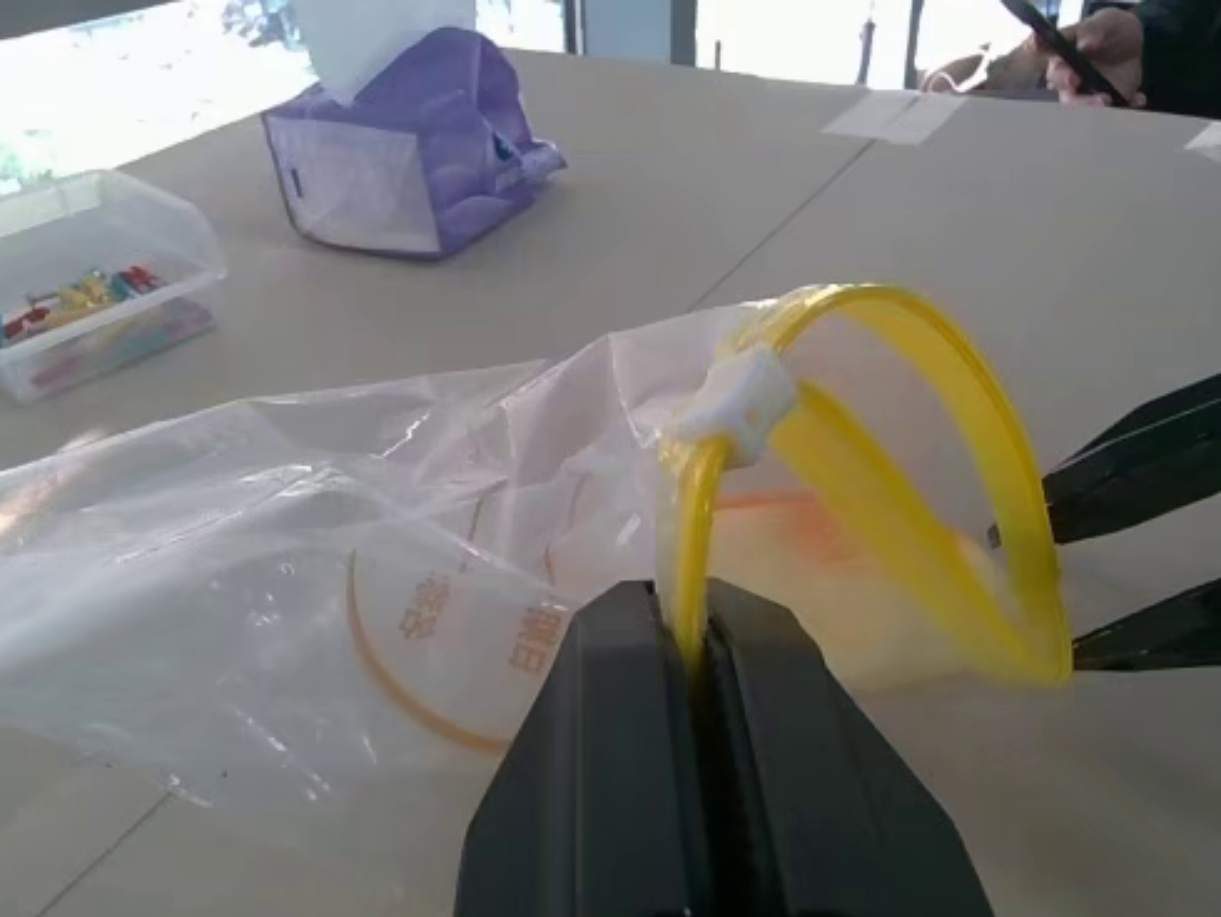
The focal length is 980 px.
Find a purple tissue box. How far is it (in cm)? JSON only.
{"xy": [407, 173], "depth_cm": 42.4}
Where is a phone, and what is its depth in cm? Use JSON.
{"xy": [1092, 80], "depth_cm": 80.3}
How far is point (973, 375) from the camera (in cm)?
13.1
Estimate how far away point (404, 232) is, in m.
0.444
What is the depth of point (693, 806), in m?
0.065
